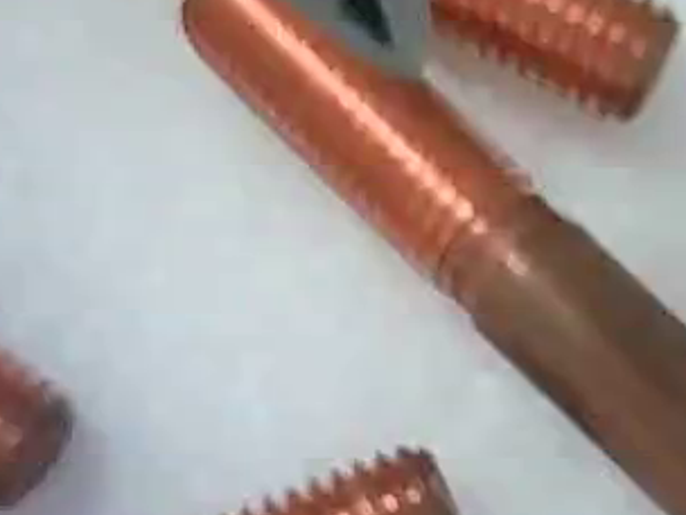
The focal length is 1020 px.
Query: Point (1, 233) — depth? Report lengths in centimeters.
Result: Depth: 16.3 centimeters.
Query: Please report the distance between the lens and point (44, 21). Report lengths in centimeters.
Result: It's roughly 15.3 centimeters from the lens.
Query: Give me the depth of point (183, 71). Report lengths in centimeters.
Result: Roughly 15.4 centimeters from the viewpoint.
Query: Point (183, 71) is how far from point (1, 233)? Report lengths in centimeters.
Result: It comes to 3.9 centimeters.
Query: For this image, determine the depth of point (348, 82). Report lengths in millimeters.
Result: Roughly 133 millimeters.
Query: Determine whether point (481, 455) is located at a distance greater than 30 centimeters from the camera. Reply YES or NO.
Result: NO
